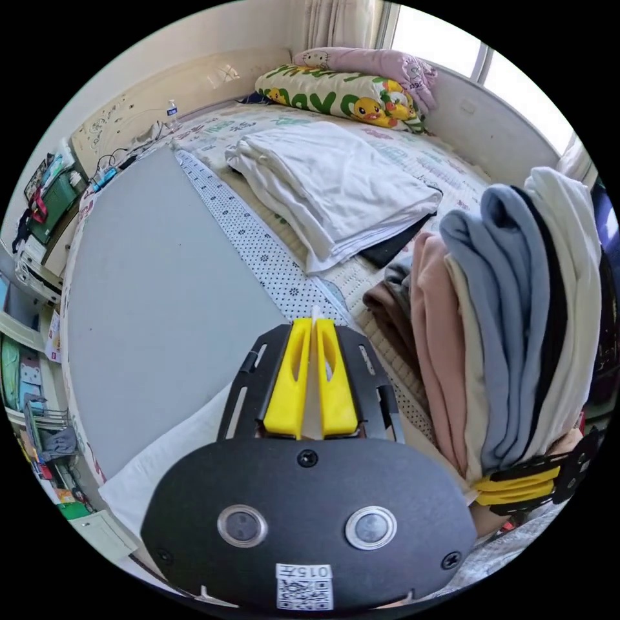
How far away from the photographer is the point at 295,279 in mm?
215

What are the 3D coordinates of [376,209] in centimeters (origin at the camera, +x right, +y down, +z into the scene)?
(9.7, -15.9, 23.3)

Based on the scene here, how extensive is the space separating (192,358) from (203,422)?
0.230 ft

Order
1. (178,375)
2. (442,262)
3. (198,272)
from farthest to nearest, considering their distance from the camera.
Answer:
(198,272) > (178,375) > (442,262)

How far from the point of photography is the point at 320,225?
21.1 centimetres

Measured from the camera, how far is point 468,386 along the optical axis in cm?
12.9

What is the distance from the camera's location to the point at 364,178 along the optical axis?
24.1 cm

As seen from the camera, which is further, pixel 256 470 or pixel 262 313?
pixel 262 313

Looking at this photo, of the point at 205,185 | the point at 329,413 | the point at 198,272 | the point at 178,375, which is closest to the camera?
the point at 329,413

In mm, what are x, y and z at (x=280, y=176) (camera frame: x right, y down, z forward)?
(-49, -219, 233)

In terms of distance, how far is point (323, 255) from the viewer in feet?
0.719

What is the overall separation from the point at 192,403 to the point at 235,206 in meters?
0.293

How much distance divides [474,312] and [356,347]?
107 mm

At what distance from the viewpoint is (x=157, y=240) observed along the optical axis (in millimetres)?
226

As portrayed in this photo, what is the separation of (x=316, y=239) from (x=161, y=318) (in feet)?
0.744

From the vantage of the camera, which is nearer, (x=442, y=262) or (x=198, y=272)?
(x=442, y=262)

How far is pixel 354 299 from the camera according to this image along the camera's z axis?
21.5 centimetres

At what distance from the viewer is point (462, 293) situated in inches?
4.35

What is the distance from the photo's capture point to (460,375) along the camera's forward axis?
0.445 feet

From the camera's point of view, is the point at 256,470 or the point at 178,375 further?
the point at 178,375

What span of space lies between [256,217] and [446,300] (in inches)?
10.61

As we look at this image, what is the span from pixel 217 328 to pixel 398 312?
0.657 feet

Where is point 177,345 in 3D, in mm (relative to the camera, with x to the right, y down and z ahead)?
(-157, 35, 177)
